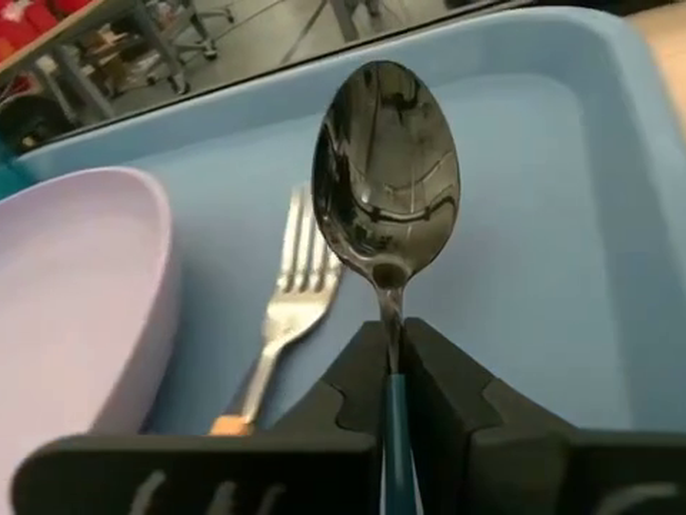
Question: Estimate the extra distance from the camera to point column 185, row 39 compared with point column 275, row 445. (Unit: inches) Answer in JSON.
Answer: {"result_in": 135.9}

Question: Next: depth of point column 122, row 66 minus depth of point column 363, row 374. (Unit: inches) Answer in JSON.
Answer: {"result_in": 137.1}

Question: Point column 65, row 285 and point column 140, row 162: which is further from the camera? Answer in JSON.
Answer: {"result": "point column 140, row 162"}

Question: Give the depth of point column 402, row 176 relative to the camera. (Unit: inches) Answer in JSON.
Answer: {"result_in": 4.3}

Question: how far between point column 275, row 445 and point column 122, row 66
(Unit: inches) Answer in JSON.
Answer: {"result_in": 164.5}

